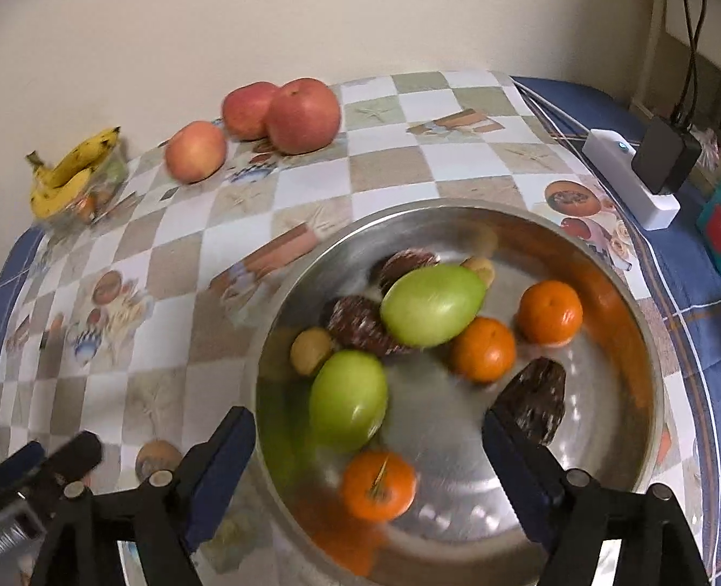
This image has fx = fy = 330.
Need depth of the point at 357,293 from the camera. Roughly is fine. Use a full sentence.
The point at 357,293 has a depth from the camera of 21 cm.
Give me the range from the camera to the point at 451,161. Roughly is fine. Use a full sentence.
In this image, the depth of the point at 451,161 is roughly 26 cm.
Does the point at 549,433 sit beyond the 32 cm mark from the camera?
nope
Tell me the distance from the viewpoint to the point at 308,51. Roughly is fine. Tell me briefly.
The depth of the point at 308,51 is 35 cm.
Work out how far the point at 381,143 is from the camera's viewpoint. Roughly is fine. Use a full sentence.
The camera sees the point at 381,143 at a depth of 30 cm.
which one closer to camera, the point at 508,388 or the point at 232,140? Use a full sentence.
Of the two, the point at 508,388 and the point at 232,140, the one nearest the camera is the point at 508,388.
